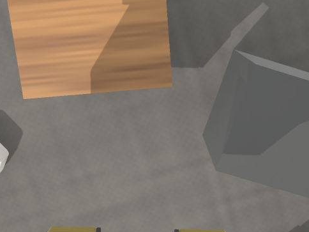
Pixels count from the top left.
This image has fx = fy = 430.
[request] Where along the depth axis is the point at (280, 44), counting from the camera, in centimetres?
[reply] approx. 14.1cm
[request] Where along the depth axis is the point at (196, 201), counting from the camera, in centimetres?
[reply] approx. 15.5cm
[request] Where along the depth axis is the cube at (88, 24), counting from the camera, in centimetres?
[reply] approx. 10.2cm
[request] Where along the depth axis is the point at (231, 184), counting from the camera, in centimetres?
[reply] approx. 15.4cm
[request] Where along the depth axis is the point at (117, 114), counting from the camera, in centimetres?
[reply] approx. 14.6cm
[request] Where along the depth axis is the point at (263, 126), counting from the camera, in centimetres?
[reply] approx. 11.6cm
